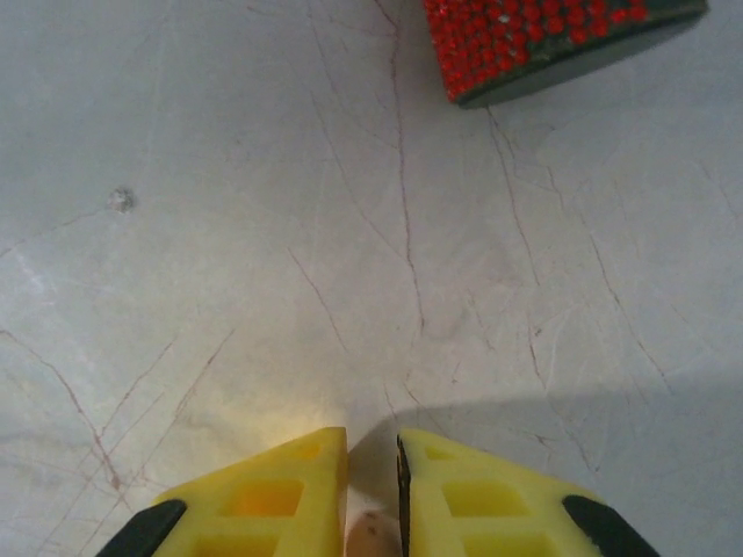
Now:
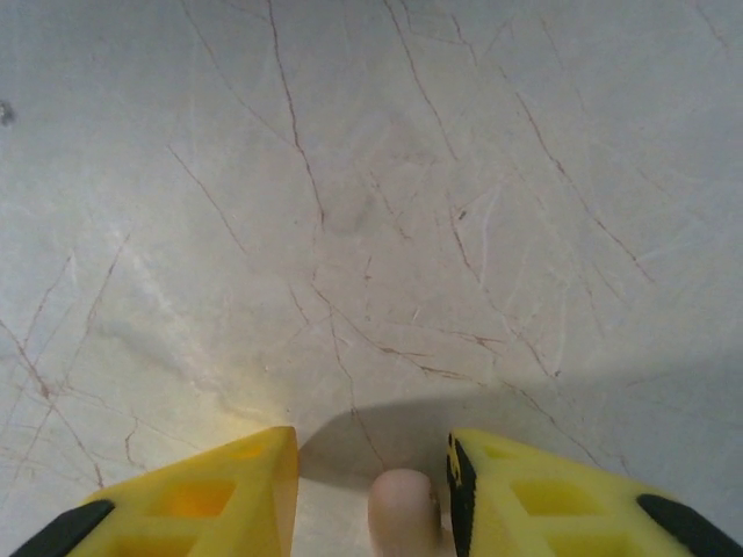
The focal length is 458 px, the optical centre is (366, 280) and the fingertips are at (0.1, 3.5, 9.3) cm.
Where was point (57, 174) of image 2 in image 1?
[170, 264]
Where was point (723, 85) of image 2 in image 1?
[733, 246]
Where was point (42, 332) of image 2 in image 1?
[124, 420]
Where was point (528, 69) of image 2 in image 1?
[601, 217]
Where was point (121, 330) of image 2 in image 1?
[211, 421]
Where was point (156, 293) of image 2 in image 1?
[253, 385]
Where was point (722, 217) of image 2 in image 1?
[726, 346]
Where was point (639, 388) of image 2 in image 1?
[657, 481]
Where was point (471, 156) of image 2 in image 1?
[551, 283]
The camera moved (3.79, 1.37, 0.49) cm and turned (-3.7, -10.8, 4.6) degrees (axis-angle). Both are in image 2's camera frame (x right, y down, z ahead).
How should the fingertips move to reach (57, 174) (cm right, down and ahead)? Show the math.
Match in image 1: (170, 264)
Lens distortion: small
Corrected for the turn = (170, 264) rotated by (3.7, 10.8, -4.6) degrees = (263, 248)
Disparity in x = 263 - 57 = 206 px
Pixels from centre = 263 - 366 = -103 px
Depth = (focal length × move right - pixels from centre × move ahead) / disparity = (458 × 3.79 - (-103) × 0.49) / 206 = (1735.82 - (-50.47)) / 206 = 1786.29 / 206 = 8.7 cm
Right of the camera = (x - centre x) × depth / focal length = (57 - 366) × 8.7 / 458 = -5.9 cm
Down from the camera = (y - centre y) × depth / focal length = (174 - 280) × 8.7 / 458 = -2.0 cm
From the fingertips = (right, down, depth) - fingertips = (-5.9, -2.0, 8.7) - (0.1, 3.5, 9.3) = (-6.0, -5.5, -0.6) cm
Between the fingers? no
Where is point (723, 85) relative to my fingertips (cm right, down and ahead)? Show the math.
Match in image 1: (733, 246)
Lens distortion: small
Corrected for the turn = (733, 246) rotated by (3.7, 10.8, -4.6) degrees = (901, 166)
Disparity in x = 901 - 723 = 178 px
Pixels from centre = 901 - 366 = 535 px
Depth = (focal length × move right - pixels from centre × move ahead) / disparity = (458 × 3.79 - 535 × 0.49) / 178 = (1735.82 - 262.15) / 178 = 1473.67 / 178 = 8.3 cm
Right of the camera = (x - centre x) × depth / focal length = (723 - 366) × 8.3 / 458 = 6.5 cm
Down from the camera = (y - centre y) × depth / focal length = (85 - 280) × 8.3 / 458 = -3.5 cm
From the fingertips = (right, down, depth) - fingertips = (6.5, -3.5, 8.3) - (0.1, 3.5, 9.3) = (6.4, -7.0, -1.0) cm
Between the fingers? no
